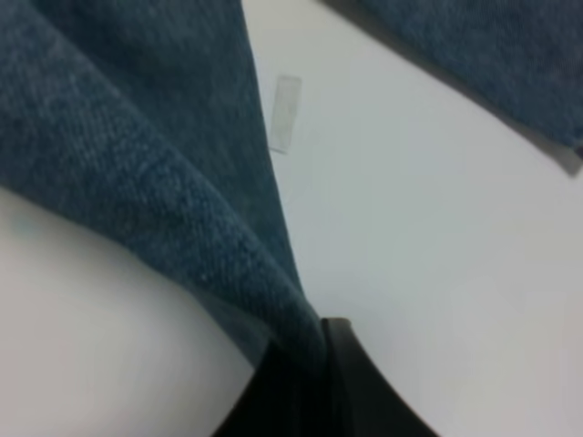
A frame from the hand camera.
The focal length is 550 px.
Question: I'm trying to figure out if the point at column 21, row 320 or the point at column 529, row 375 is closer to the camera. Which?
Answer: It looks like the point at column 21, row 320 is nearer.

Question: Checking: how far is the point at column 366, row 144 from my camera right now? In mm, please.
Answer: Close to 242 mm.

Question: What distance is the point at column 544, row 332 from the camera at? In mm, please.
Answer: Somewhere near 314 mm.

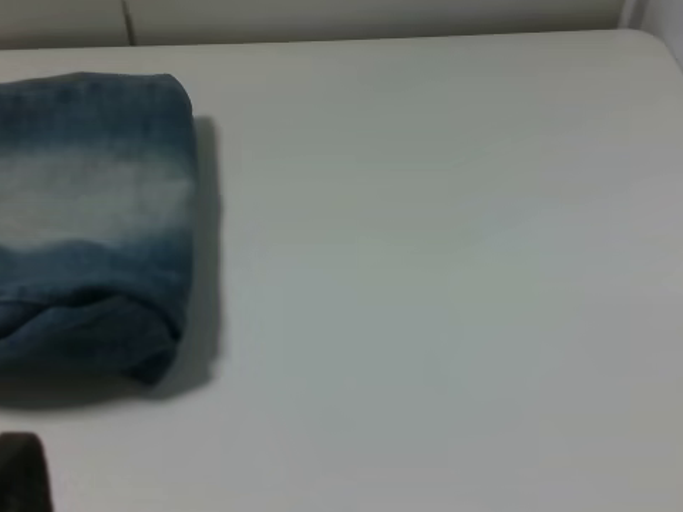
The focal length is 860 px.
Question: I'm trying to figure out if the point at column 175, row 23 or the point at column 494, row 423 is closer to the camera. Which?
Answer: It looks like the point at column 494, row 423 is nearer.

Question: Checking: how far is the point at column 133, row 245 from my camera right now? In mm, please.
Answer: Close to 495 mm.

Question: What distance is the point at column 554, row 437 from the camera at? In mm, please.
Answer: Somewhere near 435 mm.

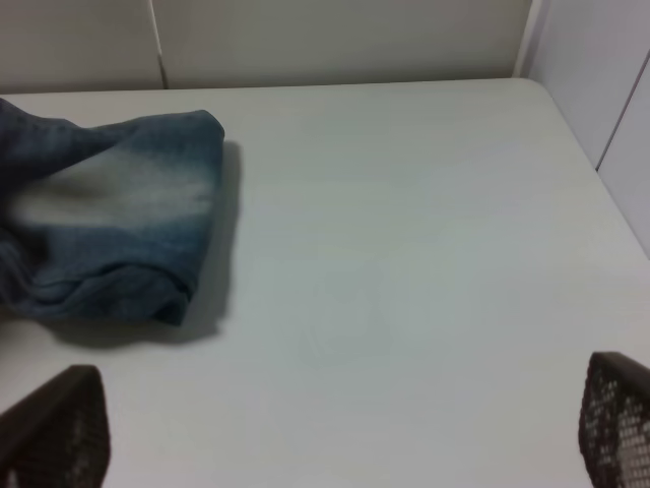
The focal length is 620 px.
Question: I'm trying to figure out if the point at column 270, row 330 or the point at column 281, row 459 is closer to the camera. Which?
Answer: It looks like the point at column 281, row 459 is nearer.

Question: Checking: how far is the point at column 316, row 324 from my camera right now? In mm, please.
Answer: Close to 462 mm.

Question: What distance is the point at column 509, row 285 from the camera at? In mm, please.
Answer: Somewhere near 496 mm.

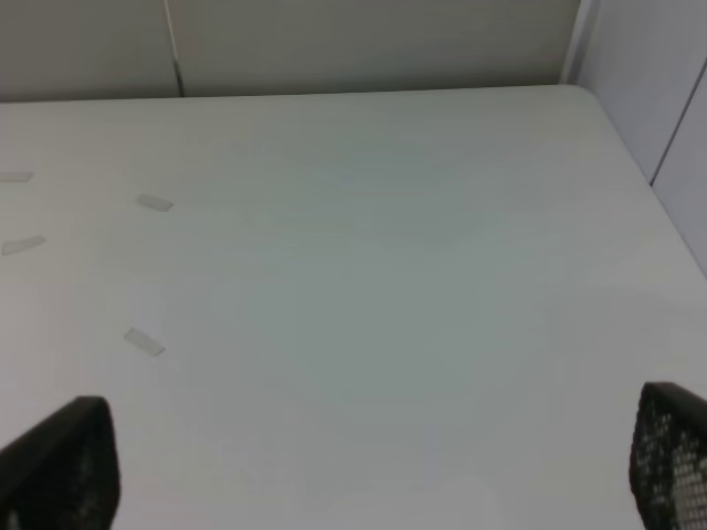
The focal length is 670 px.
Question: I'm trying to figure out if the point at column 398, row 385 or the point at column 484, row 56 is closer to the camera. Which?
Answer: It looks like the point at column 398, row 385 is nearer.

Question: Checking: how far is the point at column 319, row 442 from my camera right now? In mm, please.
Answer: Close to 414 mm.

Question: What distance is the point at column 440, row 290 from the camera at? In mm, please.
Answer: Somewhere near 505 mm.

